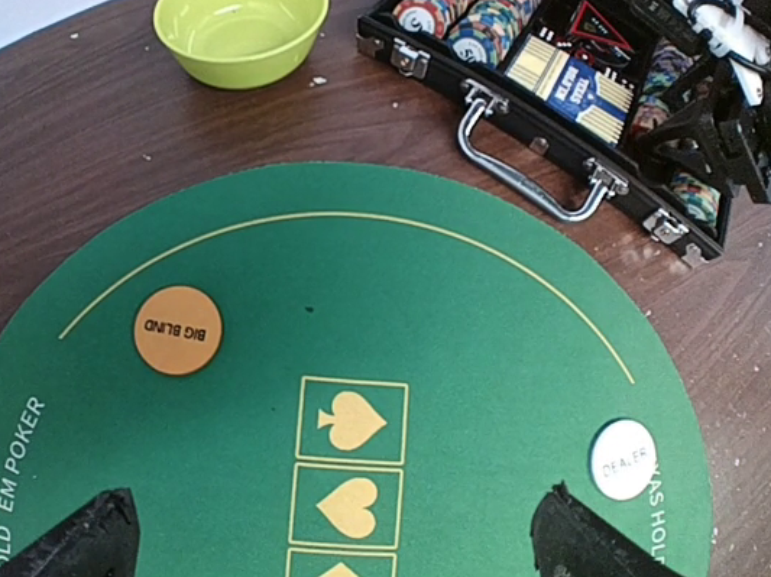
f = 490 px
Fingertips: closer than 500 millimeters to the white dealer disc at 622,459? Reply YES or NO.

YES

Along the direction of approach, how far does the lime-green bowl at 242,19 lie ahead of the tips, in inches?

The lime-green bowl at 242,19: 12.0 inches.

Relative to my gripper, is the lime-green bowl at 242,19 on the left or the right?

I'm going with left.

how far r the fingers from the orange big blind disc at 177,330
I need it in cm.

I'd put it at 18.1 centimeters.

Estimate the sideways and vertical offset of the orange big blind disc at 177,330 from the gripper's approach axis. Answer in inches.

Shift 3.4 inches left and 1.8 inches down.

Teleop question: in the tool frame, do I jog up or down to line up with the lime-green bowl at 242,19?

In the gripper frame, the vertical direction toward the lime-green bowl at 242,19 is up.

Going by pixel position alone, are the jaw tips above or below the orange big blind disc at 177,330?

The jaw tips appear below the orange big blind disc at 177,330 in the photo.

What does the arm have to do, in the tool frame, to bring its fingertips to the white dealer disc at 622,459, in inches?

It's 6.6 inches right, 4.3 inches down and 4.3 inches forward.

